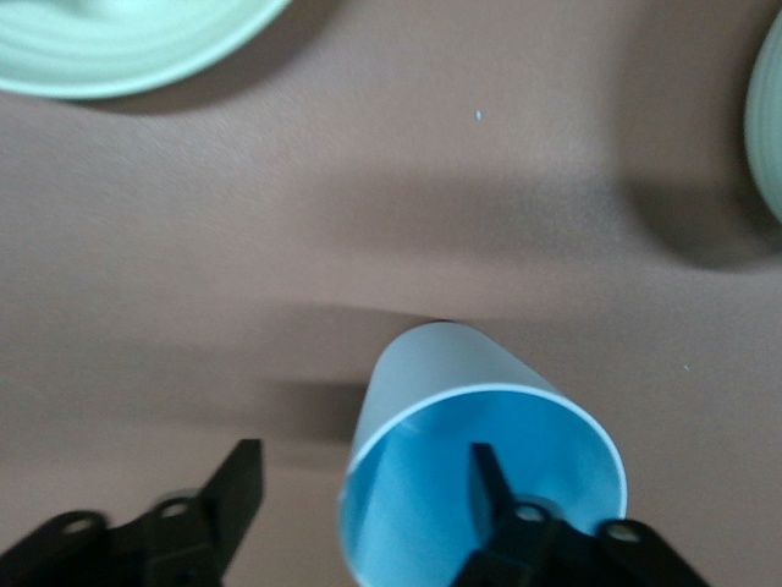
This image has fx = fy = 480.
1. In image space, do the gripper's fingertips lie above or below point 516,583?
above
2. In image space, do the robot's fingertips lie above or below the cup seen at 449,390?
below
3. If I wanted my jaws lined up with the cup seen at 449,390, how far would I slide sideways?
2.3 centimeters to the right
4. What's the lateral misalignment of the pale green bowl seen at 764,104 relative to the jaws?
12.7 centimeters to the right
